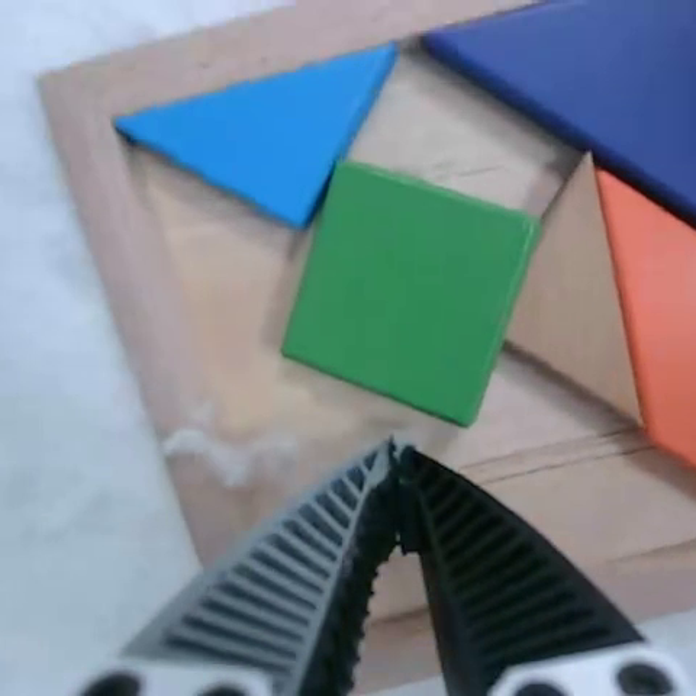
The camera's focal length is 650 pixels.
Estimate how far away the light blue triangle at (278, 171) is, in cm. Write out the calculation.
Real size ≈ 2.4 cm
Edges: (254, 80), (293, 227)
Size in the image = √((293 − 254)² + (227 − 80)²) = 152 px
Depth = focal length × real size ÷ size in the image = 650 × 2.4 ÷ 152 = 10.3 cm
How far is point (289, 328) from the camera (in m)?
0.115
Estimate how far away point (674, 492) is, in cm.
12.6
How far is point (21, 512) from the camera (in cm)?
12.5
